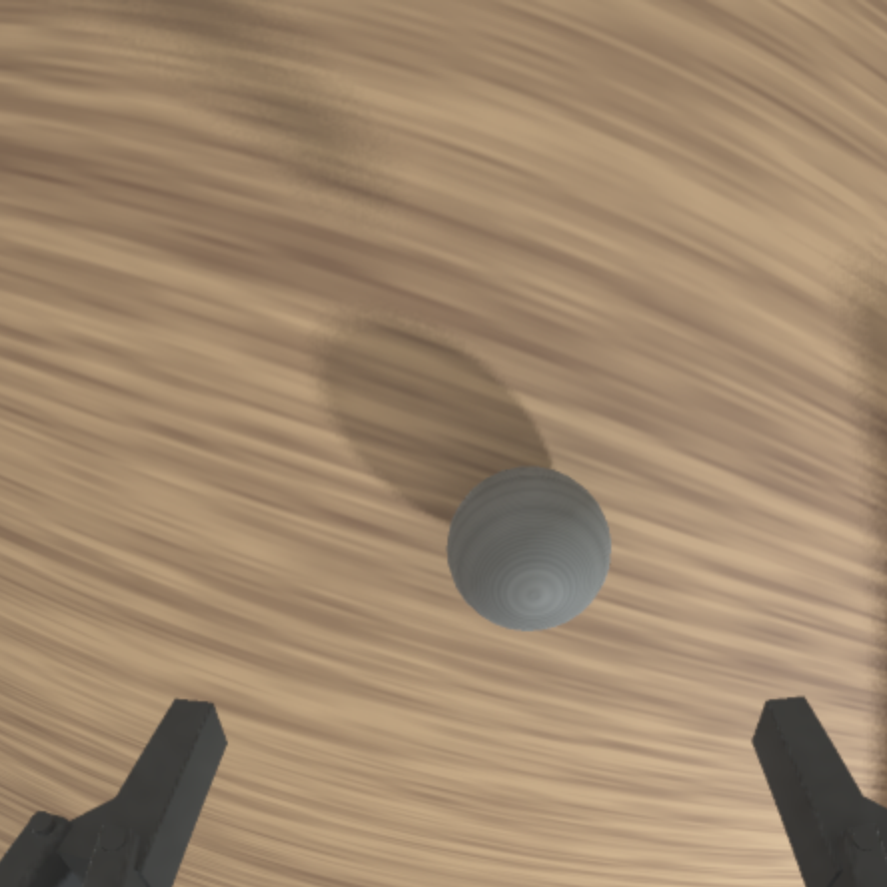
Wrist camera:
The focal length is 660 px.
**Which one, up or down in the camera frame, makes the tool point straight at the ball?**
Up.

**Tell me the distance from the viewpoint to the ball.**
14.9cm.

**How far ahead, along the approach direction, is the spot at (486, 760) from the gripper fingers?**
8.1cm.

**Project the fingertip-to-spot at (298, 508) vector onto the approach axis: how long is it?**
8.1cm.

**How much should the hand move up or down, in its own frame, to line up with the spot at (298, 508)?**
Up by 0.6cm.

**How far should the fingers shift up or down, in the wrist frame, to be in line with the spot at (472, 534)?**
Up by 1.7cm.

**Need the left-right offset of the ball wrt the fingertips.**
Right by 0.9cm.

